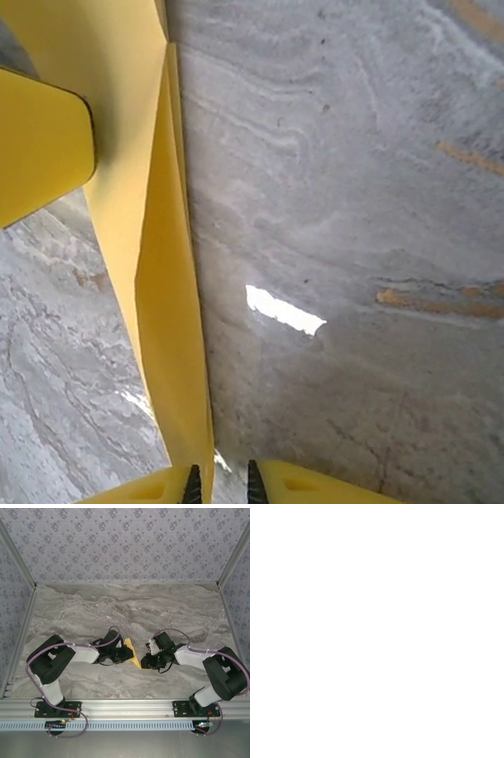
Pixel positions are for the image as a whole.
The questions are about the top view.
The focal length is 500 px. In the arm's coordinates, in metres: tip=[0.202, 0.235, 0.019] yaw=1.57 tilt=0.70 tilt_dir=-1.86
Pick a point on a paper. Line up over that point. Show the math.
Paper: pixel (167, 285)
Spot straight below the gripper: (249, 465)
Gap right in the image ~ -0.014 m
Gap up in the image ~ 0.037 m
Image right, in the arm's axes = (cos(yaw), sin(yaw)) = (cos(1.57), sin(1.57)) = (0.001, 1.000)
Image up, in the arm's axes = (-sin(yaw), cos(yaw)) = (-1.000, 0.001)
Move = gap right * image right + gap up * image up = -0.014 * (0.001, 1.000) + 0.037 * (-1.000, 0.001) = (-0.037, -0.014) m
Goal = tip + move = (0.202, 0.235) + (-0.037, -0.014) = (0.165, 0.221) m
Distance to move = sqrt((-0.037)**2 + (-0.014)**2) = 0.040 m
Lined up to begin with (within 0.02 m)? 0.040 >= 0.02, so no
